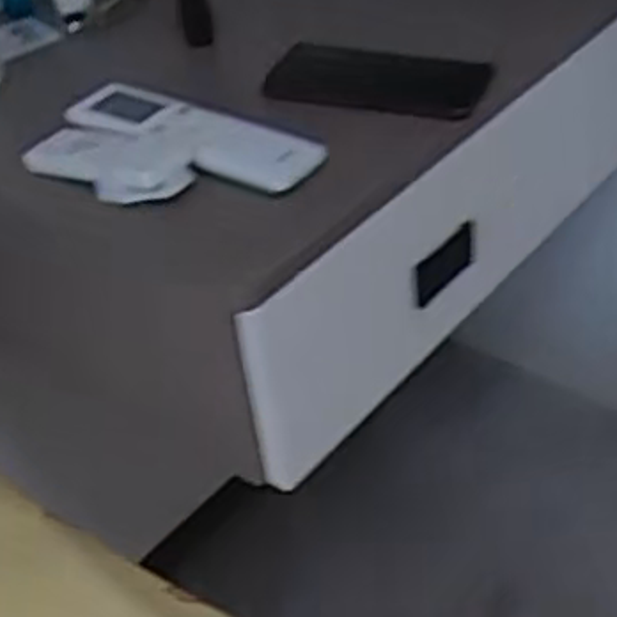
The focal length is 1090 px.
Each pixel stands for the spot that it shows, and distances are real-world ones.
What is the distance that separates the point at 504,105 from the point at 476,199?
0.078 meters

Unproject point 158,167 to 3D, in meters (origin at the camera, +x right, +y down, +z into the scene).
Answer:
(-0.097, -0.093, 0.752)

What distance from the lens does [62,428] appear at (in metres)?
1.068

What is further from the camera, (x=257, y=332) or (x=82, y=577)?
(x=82, y=577)

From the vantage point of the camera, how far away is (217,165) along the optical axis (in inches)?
29.67

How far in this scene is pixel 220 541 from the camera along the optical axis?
1.324 metres

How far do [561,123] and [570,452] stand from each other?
2.019 feet

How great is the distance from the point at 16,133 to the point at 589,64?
0.479 metres

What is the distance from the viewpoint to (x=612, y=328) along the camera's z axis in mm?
1281

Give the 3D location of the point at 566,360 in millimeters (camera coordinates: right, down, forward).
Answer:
(310, 62, 1286)

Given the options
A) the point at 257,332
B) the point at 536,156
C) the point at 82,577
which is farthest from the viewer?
the point at 536,156

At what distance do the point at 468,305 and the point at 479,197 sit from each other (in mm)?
95

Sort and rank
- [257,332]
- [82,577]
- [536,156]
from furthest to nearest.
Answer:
[536,156] > [82,577] > [257,332]

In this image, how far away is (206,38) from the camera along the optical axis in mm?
945

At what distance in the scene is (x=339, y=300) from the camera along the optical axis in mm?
739

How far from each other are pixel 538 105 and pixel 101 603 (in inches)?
20.55

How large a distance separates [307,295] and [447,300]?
18.2 cm

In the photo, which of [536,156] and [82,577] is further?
[536,156]

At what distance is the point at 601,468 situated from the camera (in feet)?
4.496

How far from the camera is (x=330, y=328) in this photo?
74.4cm

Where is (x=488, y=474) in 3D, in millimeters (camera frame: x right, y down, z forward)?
(233, 215, 1395)

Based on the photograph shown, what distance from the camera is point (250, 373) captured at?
2.354ft
